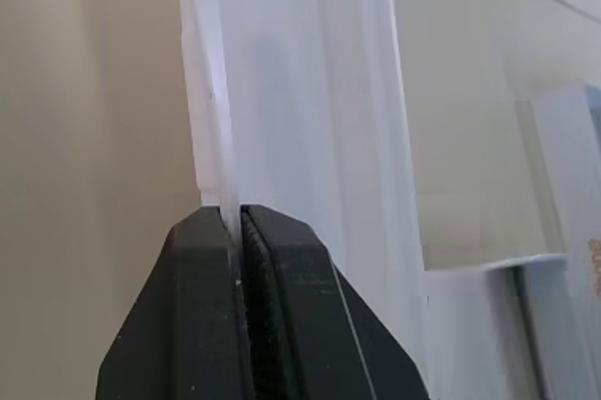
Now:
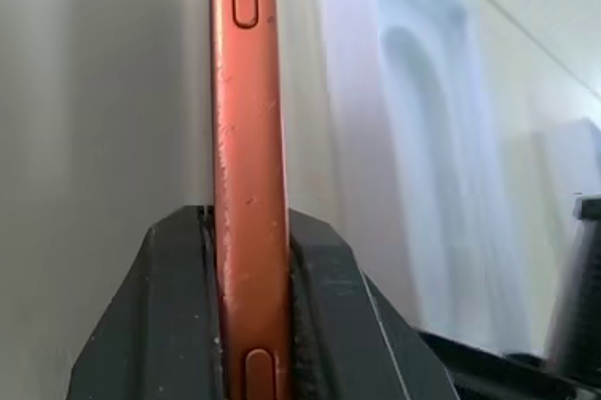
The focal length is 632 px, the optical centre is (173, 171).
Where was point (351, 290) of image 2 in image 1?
on the gripper
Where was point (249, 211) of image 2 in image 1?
moved
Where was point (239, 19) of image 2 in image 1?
moved
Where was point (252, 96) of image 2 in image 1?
moved
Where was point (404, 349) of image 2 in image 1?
on the gripper
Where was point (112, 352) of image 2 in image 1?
on the gripper
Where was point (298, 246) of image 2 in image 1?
on the gripper
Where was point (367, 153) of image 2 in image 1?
hidden
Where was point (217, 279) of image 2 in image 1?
on the gripper
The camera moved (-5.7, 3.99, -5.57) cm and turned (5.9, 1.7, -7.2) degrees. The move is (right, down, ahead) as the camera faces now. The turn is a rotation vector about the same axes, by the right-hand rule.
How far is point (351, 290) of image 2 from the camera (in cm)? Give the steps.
Match in image 1: it moves with the camera, so can't triangulate
Depth ≈ 6.9 cm
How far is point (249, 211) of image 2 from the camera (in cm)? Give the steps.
Match in image 1: it moved, so can't triangulate
Depth ≈ 7.1 cm
